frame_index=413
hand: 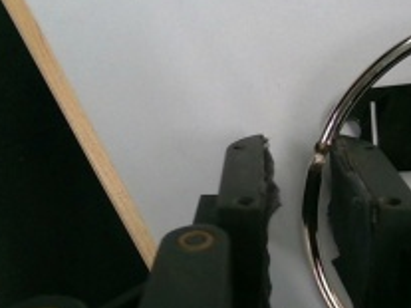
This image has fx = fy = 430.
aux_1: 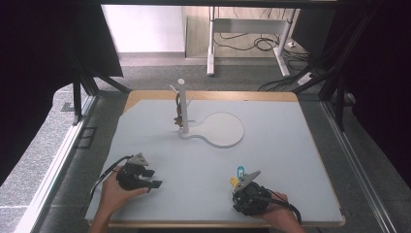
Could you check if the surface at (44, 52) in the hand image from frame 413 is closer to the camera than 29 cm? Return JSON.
{"value": true}

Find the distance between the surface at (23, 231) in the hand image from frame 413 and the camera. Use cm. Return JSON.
{"value_cm": 22.2}

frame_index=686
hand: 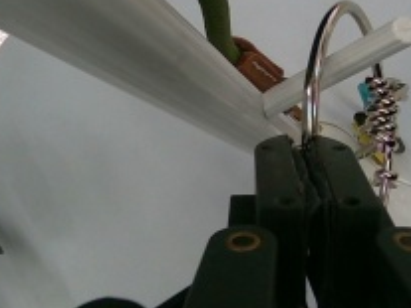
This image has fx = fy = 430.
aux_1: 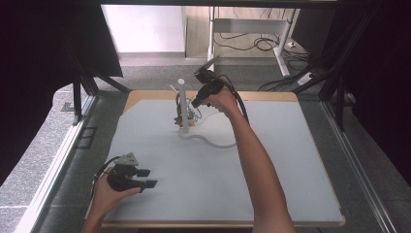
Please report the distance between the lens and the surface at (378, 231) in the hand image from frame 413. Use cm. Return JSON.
{"value_cm": 6.8}

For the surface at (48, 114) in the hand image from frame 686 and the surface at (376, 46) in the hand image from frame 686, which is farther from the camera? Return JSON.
{"value": "surface at (48, 114) in the hand image from frame 686"}

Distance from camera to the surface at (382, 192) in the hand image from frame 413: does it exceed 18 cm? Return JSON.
{"value": false}

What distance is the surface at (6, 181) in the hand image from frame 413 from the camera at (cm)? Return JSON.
{"value_cm": 22.8}

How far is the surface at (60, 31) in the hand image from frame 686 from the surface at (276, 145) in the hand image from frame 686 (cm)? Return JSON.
{"value_cm": 6.6}

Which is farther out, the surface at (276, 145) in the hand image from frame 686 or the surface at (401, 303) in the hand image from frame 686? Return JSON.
{"value": "surface at (276, 145) in the hand image from frame 686"}

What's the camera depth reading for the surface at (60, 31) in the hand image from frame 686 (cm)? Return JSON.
{"value_cm": 6.5}

